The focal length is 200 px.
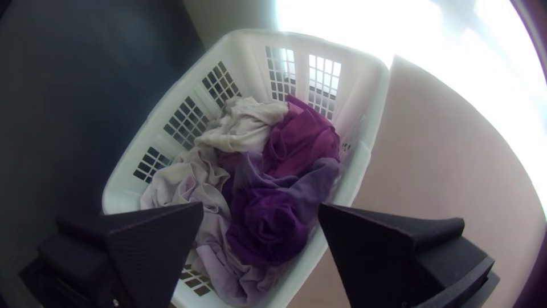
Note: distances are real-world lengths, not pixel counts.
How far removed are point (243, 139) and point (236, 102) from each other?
145 millimetres

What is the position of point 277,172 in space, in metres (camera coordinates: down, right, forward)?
(0.031, 0.036, 0.407)

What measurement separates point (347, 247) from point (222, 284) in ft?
0.93

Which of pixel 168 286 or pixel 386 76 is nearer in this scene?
pixel 168 286

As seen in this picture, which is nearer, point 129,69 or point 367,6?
point 367,6

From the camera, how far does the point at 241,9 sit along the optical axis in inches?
24.39

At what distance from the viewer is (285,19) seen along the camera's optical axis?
560mm

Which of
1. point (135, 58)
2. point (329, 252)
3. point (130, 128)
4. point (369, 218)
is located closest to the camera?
point (369, 218)

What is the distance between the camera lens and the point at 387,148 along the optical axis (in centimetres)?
25.2

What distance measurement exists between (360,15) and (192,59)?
0.91 meters

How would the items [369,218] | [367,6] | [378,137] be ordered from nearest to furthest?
[369,218] → [378,137] → [367,6]

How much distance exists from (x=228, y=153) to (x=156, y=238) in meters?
0.36

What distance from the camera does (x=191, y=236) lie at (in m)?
0.09

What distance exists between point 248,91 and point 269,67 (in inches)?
4.24

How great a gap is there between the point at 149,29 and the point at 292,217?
0.97m

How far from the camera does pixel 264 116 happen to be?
0.39 meters

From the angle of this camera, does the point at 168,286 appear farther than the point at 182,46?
No

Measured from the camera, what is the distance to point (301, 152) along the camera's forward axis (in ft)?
1.38

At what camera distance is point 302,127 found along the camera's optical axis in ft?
1.36

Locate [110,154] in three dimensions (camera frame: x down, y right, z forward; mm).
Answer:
(-18, -742, 776)

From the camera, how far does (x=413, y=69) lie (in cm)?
30.1

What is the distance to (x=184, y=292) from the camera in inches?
8.75

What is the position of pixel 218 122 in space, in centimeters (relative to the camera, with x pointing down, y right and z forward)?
(-7.4, -8.7, 40.3)
